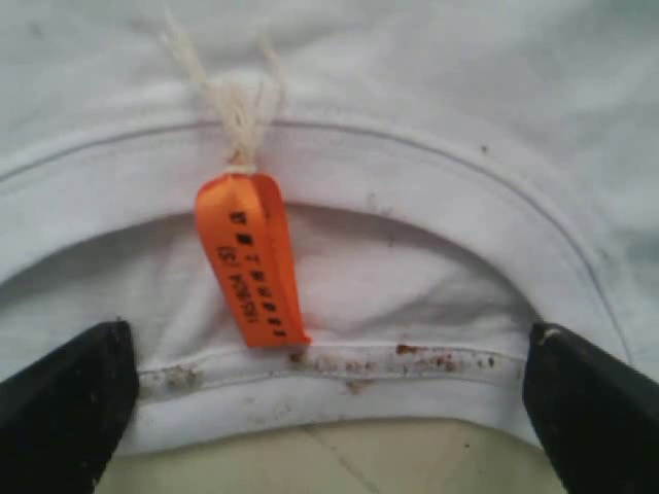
The orange tag at (252, 258): lateral and vertical shift needed to align the TCP?
left 0.017 m, then up 0.030 m
Where along the depth axis is the orange tag at (252, 258), counting from the camera?
0.101 m
